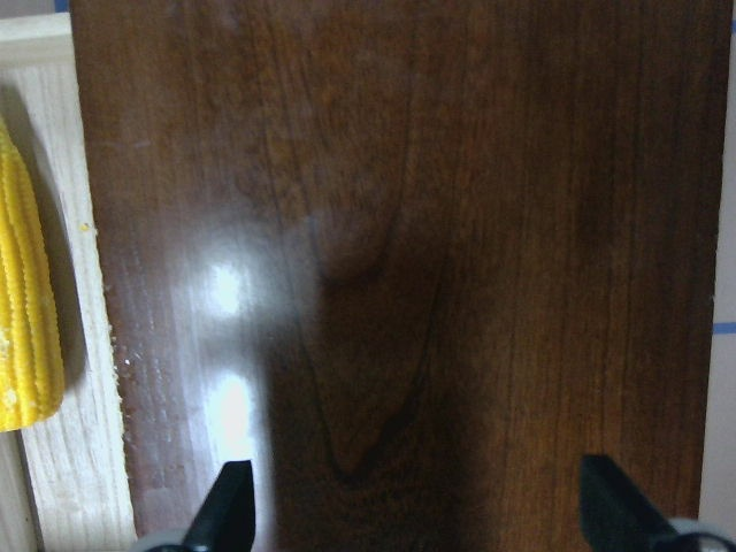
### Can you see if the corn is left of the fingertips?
Yes.

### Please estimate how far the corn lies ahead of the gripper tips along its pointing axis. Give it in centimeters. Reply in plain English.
Ignoring sideways offset, the corn is ahead of the fingertips along the gripper's pointing direction by 12.7 centimetres.

